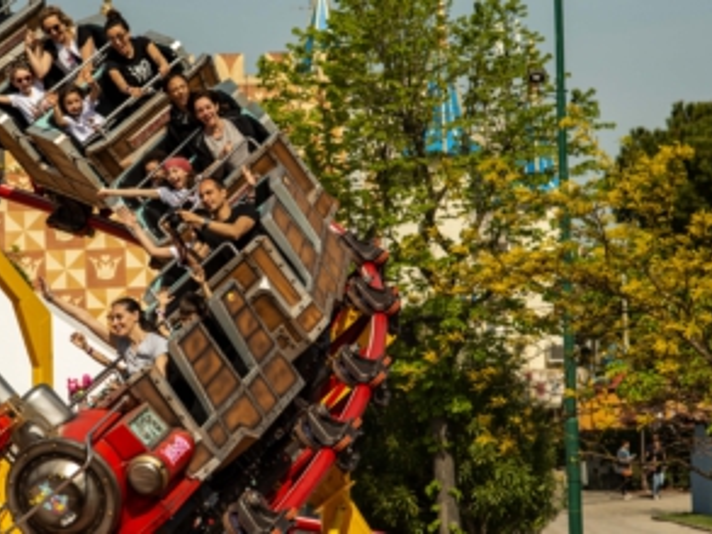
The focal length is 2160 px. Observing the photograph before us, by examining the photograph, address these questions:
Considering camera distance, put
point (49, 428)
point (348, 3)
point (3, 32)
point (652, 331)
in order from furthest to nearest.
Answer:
point (348, 3) > point (652, 331) > point (3, 32) > point (49, 428)

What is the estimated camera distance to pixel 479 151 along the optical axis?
88.9 ft

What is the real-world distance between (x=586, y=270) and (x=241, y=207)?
6.83m

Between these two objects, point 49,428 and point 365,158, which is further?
point 365,158

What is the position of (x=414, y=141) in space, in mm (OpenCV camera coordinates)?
(736, -1584, 27399)

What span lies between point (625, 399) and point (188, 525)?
852cm

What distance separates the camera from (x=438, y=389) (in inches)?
1047

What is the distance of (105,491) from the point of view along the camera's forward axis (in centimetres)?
1195

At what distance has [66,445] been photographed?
38.9 feet

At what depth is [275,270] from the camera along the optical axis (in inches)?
546

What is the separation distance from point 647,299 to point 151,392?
8.36m

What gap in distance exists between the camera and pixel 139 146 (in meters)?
15.1

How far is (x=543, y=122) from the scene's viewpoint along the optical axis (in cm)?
2742

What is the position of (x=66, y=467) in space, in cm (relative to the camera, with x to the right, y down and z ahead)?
(-160, 111, 1189)

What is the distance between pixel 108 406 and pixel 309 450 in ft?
6.80

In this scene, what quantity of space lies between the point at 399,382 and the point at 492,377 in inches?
43.8

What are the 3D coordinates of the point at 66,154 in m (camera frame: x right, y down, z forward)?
(-2.00, -0.78, 14.85)

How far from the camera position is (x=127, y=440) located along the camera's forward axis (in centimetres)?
1229

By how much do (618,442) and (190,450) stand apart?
37.3m

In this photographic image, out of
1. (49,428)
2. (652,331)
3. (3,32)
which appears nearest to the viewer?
(49,428)

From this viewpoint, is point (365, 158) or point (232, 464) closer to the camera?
point (232, 464)

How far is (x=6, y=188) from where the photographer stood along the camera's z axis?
16.6 m

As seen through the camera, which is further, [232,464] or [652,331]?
[652,331]
